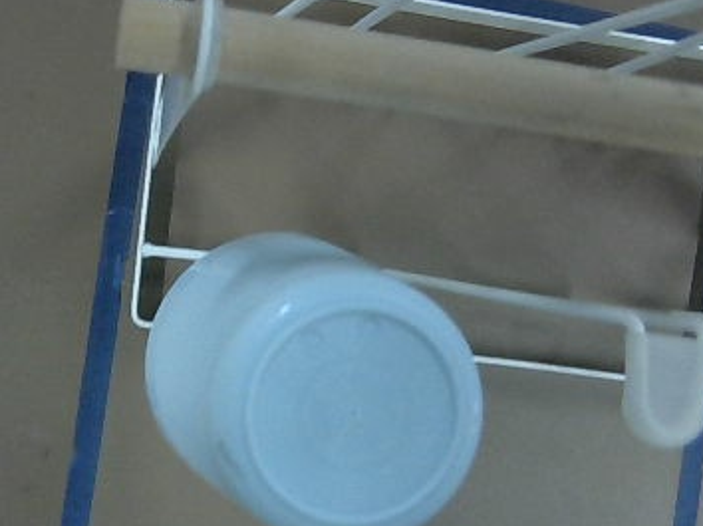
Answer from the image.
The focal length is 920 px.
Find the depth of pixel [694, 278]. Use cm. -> 37.5 cm
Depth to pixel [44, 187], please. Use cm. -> 31.8 cm
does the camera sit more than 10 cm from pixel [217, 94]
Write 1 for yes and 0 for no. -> 1
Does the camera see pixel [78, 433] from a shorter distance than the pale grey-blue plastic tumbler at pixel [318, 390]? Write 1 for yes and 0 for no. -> 0
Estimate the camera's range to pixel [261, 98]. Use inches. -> 13.2 in
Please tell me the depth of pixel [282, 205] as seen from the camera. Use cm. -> 33.9 cm
